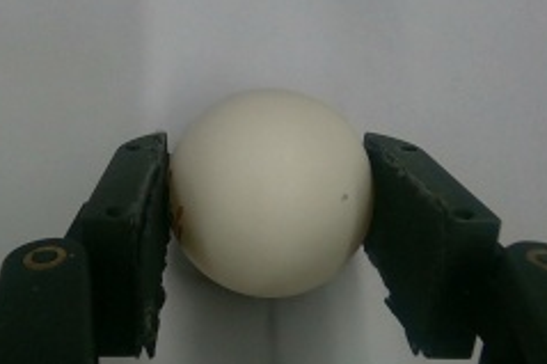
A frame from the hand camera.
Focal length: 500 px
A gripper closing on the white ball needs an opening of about 3 cm.
